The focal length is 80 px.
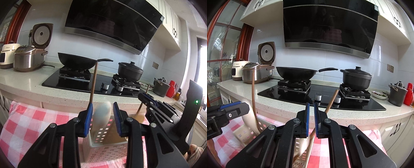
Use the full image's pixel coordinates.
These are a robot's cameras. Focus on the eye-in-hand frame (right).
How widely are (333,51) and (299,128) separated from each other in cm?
84.4

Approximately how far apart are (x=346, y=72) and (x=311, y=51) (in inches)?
18.83

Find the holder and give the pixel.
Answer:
(244,134)

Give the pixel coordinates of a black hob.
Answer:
[323,95]

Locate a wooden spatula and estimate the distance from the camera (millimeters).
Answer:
(331,102), 159 millimeters

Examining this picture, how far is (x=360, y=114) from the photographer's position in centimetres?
30.4

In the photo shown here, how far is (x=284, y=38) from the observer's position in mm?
673

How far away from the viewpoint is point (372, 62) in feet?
2.396

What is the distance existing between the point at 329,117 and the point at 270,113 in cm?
25.4

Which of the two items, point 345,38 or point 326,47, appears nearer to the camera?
point 345,38

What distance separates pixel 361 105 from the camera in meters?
0.383

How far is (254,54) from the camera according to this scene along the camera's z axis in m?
0.901

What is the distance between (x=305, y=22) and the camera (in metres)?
0.544

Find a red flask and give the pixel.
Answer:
(408, 94)

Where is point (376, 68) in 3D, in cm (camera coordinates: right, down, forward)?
(82.4, -20.8, 73.7)

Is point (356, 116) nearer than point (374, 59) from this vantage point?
Yes

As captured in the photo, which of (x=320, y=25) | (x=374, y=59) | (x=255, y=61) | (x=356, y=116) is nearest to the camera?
(x=356, y=116)

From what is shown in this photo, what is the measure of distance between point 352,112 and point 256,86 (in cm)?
67.1

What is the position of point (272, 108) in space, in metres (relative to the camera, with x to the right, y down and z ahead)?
(-0.163, 0.096, 0.303)

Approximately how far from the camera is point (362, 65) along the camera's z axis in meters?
0.763

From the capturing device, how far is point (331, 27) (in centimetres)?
54.7
